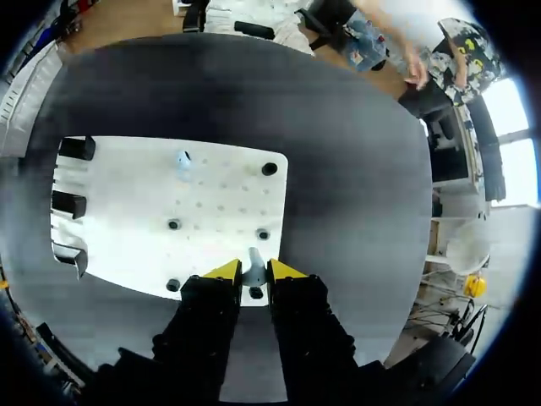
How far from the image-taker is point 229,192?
0.535ft

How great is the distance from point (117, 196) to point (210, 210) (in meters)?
0.101

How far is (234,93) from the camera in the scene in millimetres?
175

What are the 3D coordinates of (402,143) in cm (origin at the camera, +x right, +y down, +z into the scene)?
(26.1, -10.0, 24.2)

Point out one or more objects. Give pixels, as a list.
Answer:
- earbud [252, 269]

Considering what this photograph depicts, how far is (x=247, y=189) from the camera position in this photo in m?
0.167

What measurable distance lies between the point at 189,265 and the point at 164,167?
9.5 centimetres

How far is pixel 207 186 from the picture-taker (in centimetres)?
15.9

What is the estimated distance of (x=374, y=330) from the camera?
8.33 inches

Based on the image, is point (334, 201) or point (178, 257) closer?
point (178, 257)

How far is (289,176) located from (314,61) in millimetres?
194

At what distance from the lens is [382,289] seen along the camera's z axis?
213mm

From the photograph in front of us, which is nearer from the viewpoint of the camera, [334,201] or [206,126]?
[206,126]

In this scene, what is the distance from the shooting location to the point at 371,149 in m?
0.216

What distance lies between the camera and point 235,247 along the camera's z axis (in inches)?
6.37

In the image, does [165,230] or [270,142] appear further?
[270,142]

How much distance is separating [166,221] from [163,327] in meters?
0.130

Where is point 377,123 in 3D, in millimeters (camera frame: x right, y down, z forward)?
(187, -120, 225)
